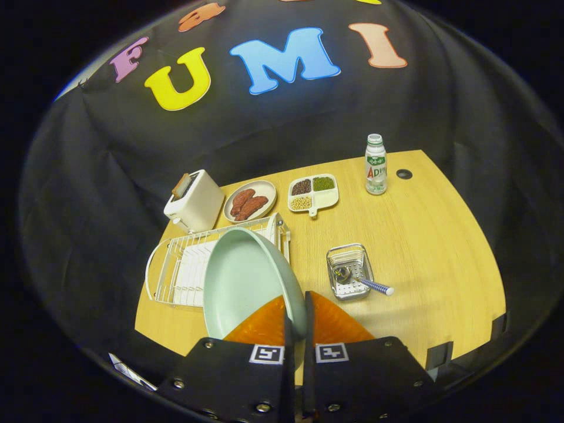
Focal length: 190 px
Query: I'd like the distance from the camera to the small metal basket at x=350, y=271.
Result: approx. 13.7 inches
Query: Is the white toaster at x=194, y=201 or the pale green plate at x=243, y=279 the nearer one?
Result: the pale green plate
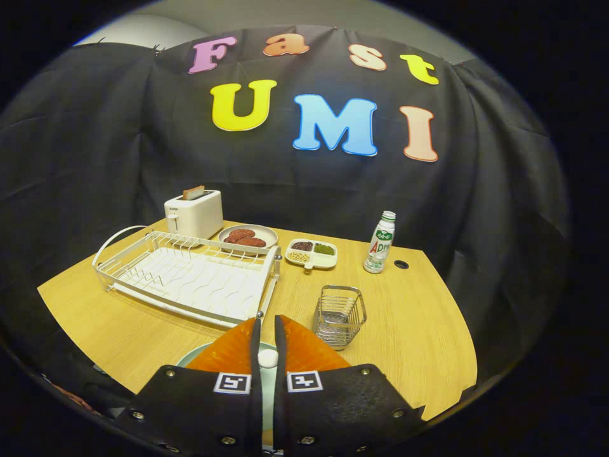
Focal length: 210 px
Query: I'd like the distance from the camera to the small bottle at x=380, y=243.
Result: approx. 21.3 inches
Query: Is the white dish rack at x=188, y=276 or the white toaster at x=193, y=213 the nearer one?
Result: the white dish rack
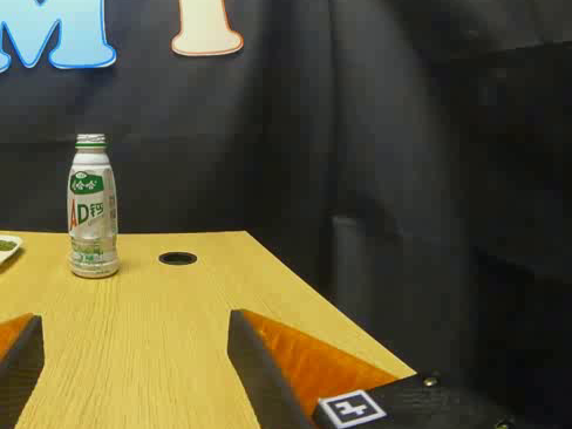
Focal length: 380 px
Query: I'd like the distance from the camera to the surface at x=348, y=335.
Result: approx. 12.5 inches
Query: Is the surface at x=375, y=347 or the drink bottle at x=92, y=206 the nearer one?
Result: the surface at x=375, y=347
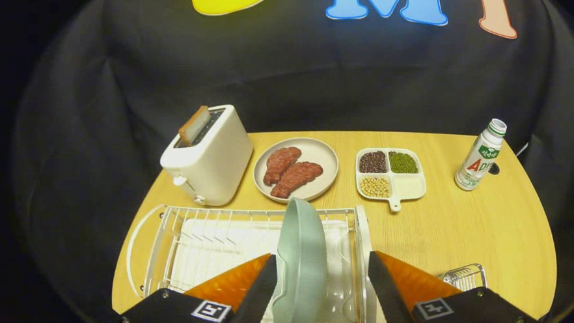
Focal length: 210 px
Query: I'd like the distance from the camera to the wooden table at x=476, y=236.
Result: approx. 10.4 inches
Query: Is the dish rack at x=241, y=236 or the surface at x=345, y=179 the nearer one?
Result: the dish rack at x=241, y=236
